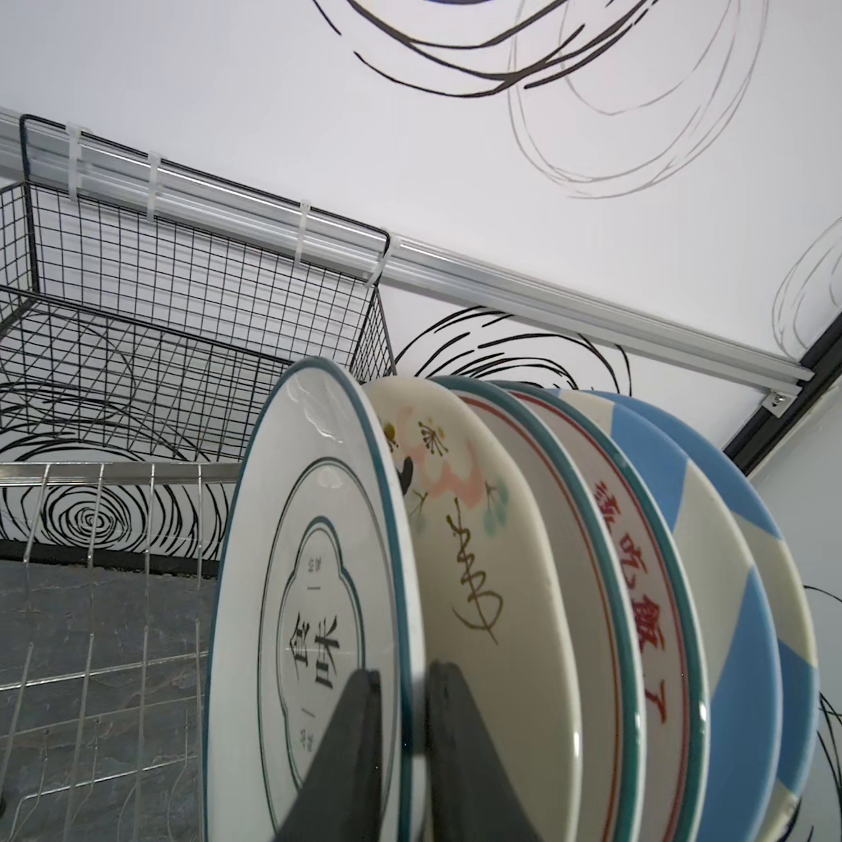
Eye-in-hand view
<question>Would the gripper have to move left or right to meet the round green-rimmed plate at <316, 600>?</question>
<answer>It's left for the round green-rimmed plate at <316, 600>.</answer>
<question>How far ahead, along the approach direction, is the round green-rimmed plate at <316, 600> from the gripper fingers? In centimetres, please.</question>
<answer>About 4.6cm along the axis.</answer>
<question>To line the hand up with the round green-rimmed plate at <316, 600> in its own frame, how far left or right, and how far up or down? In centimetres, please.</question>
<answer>Shift 2.5cm to the left and 2.6cm down.</answer>
